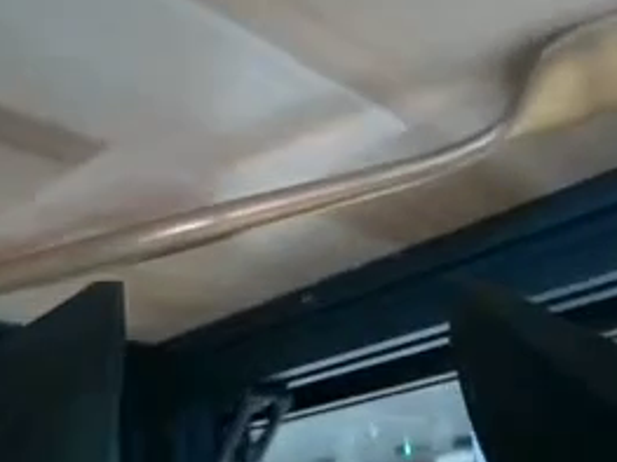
Estimate depth: pixel (43,228). Answer in meters.
The z-distance from the camera to pixel (43,228) is 0.162 meters.
Between pixel (214,317) and pixel (43,228), how far is it? Answer in meters.
A string stretched from pixel (43,228) to pixel (214,317) would measure 0.087 meters.
Of pixel (296,41) and pixel (214,317), is the latter farther from the camera? Write 1 for yes and 0 for no.
1
How far into the scene is pixel (92,331), counting from the camera? Answer in meters.
The z-distance from the camera to pixel (92,331) is 0.086 meters.
How much farther away does pixel (322,261) sit than pixel (275,170)? Answer in meters.
With pixel (275,170) set to zero depth, pixel (322,261) sits at 0.053 meters.
How far would I have to move to get from pixel (92,331) to pixel (275,170) in a straight line? Answer in meters.
Pixel (92,331) and pixel (275,170) sit about 0.069 meters from each other.
